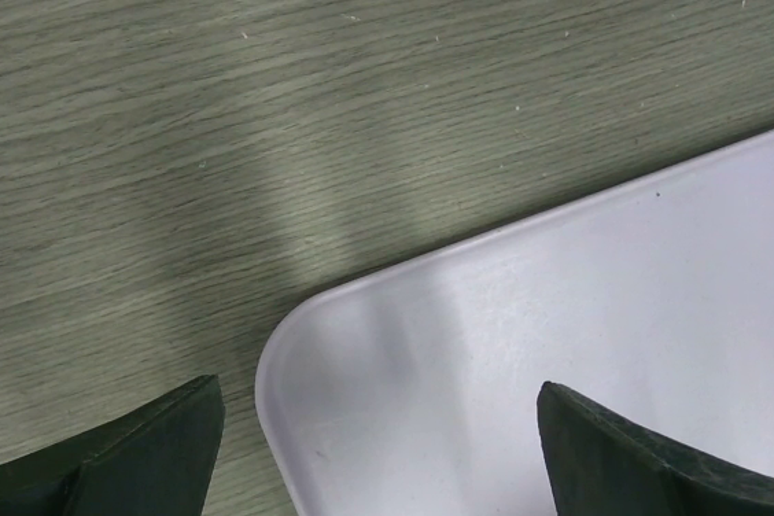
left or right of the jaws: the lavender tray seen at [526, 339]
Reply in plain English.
Pretty sure it's right.

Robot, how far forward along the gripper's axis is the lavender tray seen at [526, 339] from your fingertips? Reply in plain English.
It's 0.048 m.

